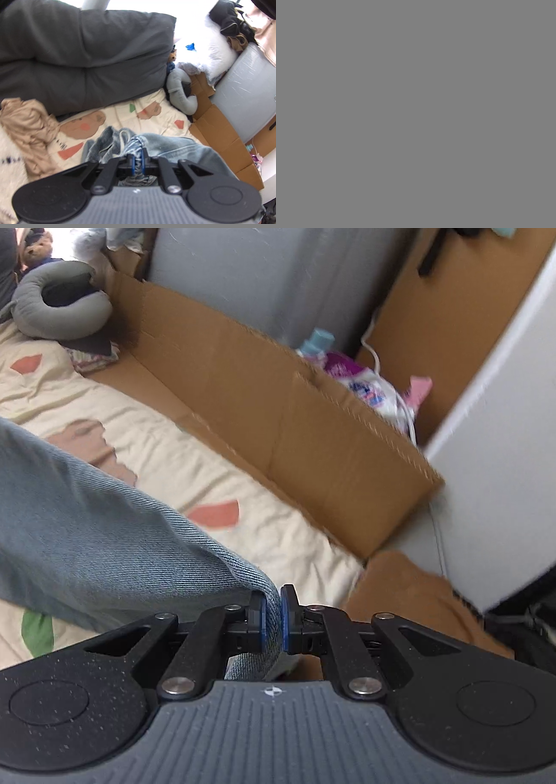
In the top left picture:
1. how far apart the spot at pixel x=29, y=140 and the spot at pixel x=194, y=59
Give it in cm. Round it. Reply in plain English.
Just about 91 cm.
2. how far apart the spot at pixel x=137, y=96 and the spot at pixel x=71, y=49
Give it in cm. Round it. Reply in plain English.
Just about 41 cm.
3. how far apart the spot at pixel x=37, y=89 and the spot at pixel x=145, y=93
Give it in cm. Round it. Reply in plain English.
Just about 50 cm.
4. If you measured from the camera, how much farther would the spot at pixel x=137, y=96 be than the spot at pixel x=37, y=89? Give it in cm. Round it. Reply in plain English.
Close to 36 cm.
